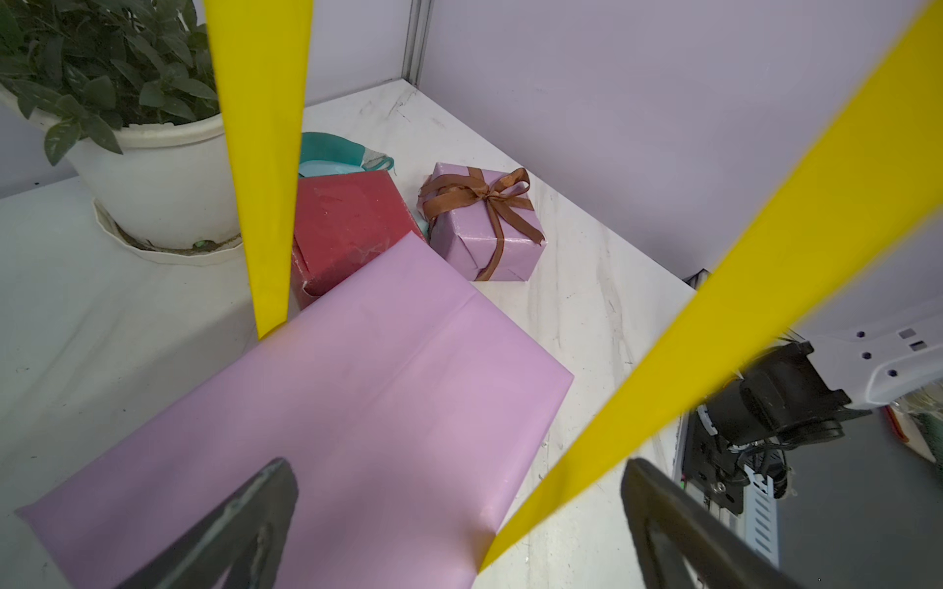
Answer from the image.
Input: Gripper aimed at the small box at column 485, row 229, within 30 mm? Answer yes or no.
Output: no
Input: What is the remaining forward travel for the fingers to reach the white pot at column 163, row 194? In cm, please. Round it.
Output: The white pot at column 163, row 194 is 23 cm ahead.
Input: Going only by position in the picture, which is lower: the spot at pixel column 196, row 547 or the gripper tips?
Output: The spot at pixel column 196, row 547 is lower in the picture.
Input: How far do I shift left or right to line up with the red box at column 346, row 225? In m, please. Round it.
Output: Around 0.12 m to the left.
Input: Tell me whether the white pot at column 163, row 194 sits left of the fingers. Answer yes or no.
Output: yes
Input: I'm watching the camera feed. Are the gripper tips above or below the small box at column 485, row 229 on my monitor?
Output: In the photo, the gripper tips are below the small box at column 485, row 229.
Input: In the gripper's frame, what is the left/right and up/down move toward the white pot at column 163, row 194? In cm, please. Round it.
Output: The gripper should go 26 cm to the left and 3 cm up.
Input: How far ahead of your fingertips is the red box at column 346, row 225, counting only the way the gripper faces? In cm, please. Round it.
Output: 27 cm ahead.
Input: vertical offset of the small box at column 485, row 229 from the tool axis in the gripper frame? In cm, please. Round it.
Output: The gripper's vertical error to the small box at column 485, row 229, expressed in its own frame, is 3 cm down.
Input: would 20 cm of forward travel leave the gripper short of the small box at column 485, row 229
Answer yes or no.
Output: yes
